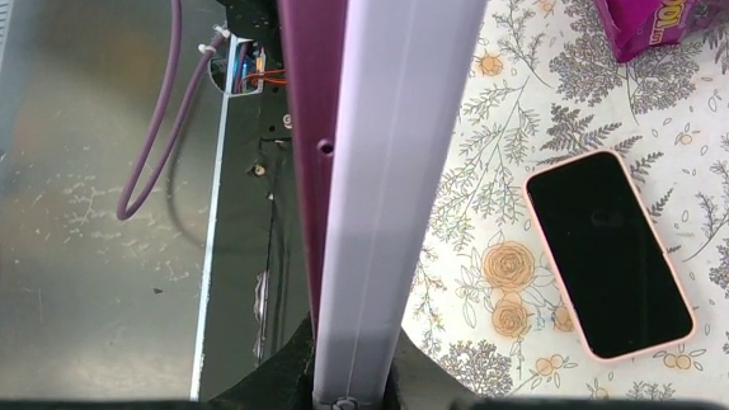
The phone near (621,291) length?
14.6cm
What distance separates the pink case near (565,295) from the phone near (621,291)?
3.7cm
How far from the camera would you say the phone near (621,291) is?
35.0cm
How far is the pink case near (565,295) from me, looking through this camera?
36.2cm
